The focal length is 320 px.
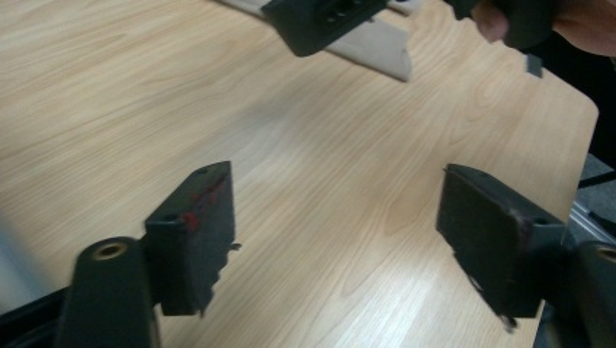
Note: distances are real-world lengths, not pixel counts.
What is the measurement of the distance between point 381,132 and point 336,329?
17.4 centimetres

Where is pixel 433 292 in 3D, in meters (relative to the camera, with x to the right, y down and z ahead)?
(0.089, 0.084, 0.223)

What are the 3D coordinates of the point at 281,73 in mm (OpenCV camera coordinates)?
(-26, -97, 301)

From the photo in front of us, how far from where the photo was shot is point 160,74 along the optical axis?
26.6 centimetres

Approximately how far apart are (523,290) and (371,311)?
5.82 inches

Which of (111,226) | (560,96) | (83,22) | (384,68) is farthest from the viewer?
(560,96)

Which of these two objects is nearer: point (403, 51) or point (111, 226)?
point (111, 226)

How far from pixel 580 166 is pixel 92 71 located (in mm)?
478

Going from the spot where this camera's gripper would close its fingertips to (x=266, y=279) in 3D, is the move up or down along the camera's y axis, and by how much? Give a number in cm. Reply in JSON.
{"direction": "down", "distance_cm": 6.0}

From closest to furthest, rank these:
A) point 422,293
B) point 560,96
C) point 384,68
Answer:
point 422,293 < point 384,68 < point 560,96

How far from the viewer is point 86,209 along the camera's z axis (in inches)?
7.75

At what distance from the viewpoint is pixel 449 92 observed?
13.68 inches

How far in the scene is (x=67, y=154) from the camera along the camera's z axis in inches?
8.36

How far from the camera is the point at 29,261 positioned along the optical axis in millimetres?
175

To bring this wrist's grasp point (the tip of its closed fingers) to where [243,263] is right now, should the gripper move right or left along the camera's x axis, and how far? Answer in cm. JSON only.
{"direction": "left", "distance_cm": 5.1}

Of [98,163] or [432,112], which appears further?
[432,112]

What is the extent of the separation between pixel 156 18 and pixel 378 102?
0.23 metres

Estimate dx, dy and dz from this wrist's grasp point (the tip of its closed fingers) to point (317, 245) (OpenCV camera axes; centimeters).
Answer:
(-0.3, 4.3, 10.8)

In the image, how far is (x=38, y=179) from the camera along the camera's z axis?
0.655 ft

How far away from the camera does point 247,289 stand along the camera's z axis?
196 mm

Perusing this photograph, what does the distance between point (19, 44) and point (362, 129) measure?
0.945 feet

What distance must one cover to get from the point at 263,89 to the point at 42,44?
18.0 centimetres

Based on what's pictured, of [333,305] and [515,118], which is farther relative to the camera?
[515,118]

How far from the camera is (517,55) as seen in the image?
426 millimetres

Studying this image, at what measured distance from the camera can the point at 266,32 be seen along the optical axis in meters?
0.33

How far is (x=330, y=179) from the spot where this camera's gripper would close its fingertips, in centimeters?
13.9

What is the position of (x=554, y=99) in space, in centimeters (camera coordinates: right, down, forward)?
(30.7, -9.4, 39.0)
